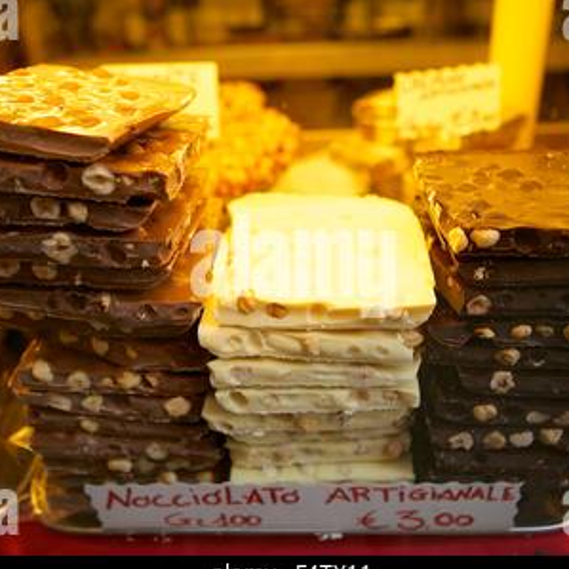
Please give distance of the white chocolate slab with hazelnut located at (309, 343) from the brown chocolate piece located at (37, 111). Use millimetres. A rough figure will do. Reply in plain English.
The straight-line distance between the white chocolate slab with hazelnut located at (309, 343) and the brown chocolate piece located at (37, 111) is 164 millimeters.
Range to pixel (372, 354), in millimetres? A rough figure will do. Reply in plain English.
In this image, the depth of pixel (372, 354) is roughly 446 millimeters.
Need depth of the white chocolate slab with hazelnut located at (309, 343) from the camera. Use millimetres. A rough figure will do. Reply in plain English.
The white chocolate slab with hazelnut located at (309, 343) is at a depth of 443 millimeters.
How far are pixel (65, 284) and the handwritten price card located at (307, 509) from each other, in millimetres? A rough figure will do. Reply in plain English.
distance from pixel (65, 284) to the handwritten price card located at (307, 509) is roughly 172 millimeters
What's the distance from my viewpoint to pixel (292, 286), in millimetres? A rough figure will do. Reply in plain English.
The range from the camera to pixel (292, 286) is 445 millimeters.
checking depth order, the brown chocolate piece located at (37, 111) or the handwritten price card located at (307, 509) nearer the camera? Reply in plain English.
When the brown chocolate piece located at (37, 111) and the handwritten price card located at (307, 509) are compared by distance to the camera, the closer is the brown chocolate piece.
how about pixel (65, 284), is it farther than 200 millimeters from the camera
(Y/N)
Y
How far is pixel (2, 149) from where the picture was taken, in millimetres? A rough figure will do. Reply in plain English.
In this image, the depth of pixel (2, 149) is roughly 414 millimeters.
